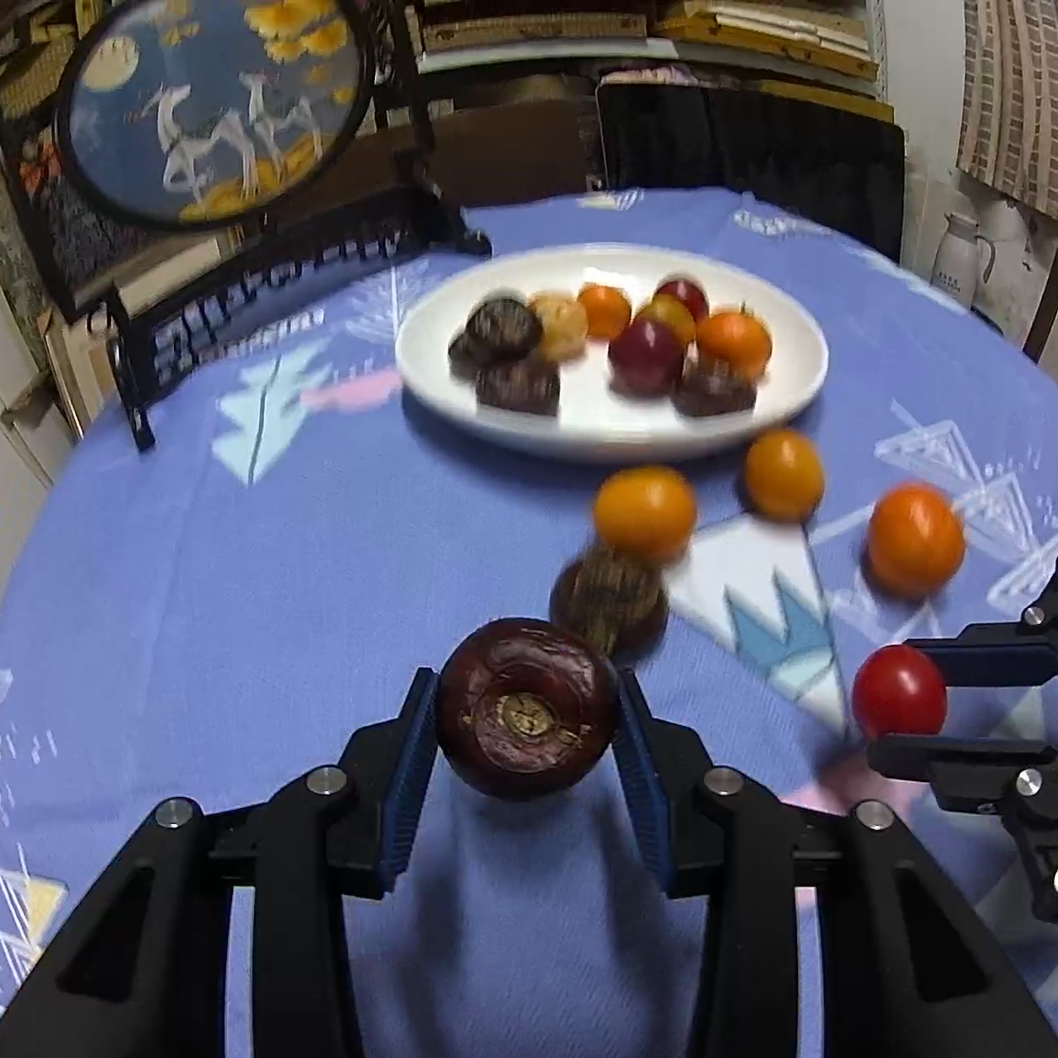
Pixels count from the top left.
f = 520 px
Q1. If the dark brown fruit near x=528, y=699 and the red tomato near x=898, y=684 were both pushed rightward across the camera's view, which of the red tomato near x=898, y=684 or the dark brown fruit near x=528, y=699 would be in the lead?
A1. the red tomato

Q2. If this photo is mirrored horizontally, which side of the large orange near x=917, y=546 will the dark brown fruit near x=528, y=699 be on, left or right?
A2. right

